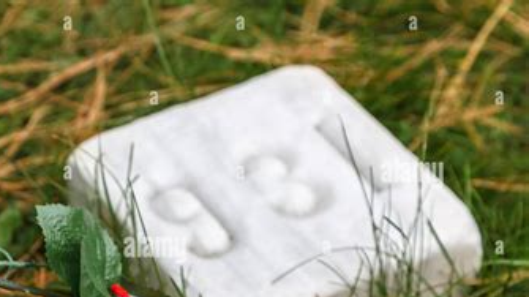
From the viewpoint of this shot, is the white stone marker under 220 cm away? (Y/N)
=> Y
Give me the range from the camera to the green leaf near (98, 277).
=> I'd say 78.2 cm.
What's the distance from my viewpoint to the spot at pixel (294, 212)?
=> 97.9 cm from the camera.
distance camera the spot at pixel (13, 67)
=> The camera is 119.0 cm from the spot at pixel (13, 67).
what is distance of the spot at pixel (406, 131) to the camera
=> Looks like 111.7 cm.
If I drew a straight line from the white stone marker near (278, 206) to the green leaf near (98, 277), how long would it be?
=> About 21.9 cm.
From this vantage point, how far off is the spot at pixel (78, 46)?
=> 120.8 cm or so.
